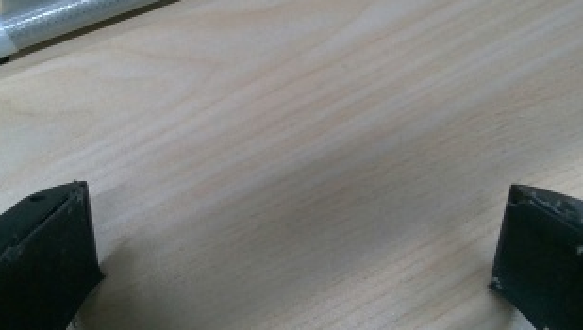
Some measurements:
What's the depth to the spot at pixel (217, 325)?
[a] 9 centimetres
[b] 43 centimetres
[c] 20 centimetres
a
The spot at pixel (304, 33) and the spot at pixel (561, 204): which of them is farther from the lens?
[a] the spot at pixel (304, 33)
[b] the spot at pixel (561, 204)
a
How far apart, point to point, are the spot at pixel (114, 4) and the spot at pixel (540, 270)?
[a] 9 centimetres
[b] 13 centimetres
b
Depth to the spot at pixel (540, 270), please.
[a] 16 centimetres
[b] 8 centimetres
b
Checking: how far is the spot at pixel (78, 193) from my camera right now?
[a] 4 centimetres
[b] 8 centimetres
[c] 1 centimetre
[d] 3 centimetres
b
